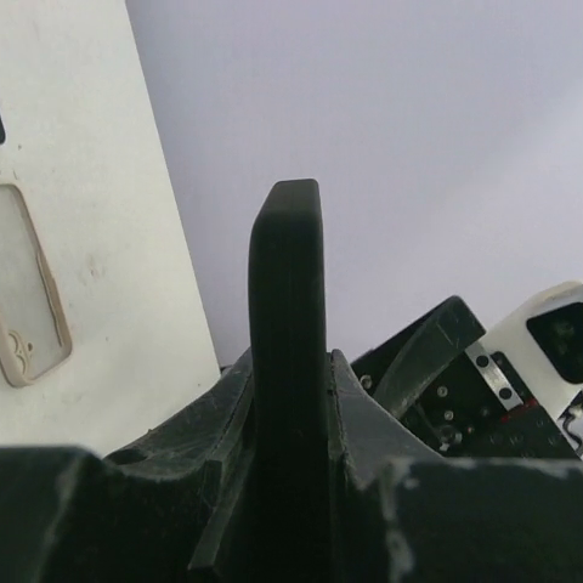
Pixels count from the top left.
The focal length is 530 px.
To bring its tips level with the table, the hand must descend 25.9 cm.
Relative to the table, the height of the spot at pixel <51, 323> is 0.0 cm.
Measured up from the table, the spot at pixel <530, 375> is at 35.0 cm.
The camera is 29.0 cm above the table.
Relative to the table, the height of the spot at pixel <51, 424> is 0.0 cm.
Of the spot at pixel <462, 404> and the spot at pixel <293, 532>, the spot at pixel <293, 532> is lower.
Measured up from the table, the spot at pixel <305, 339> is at 27.5 cm.
